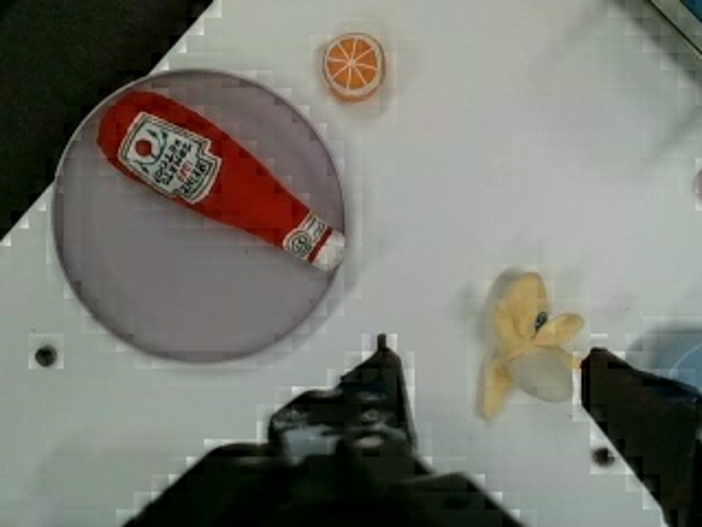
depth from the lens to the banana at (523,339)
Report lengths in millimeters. 597 millimeters
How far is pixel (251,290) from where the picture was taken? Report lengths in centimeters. 60.4 centimeters
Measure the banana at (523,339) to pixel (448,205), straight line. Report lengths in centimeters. 13.6 centimeters
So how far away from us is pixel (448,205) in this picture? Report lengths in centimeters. 60.6 centimeters
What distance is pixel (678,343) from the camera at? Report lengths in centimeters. 61.0 centimeters
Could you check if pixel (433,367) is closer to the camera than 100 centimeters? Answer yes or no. yes
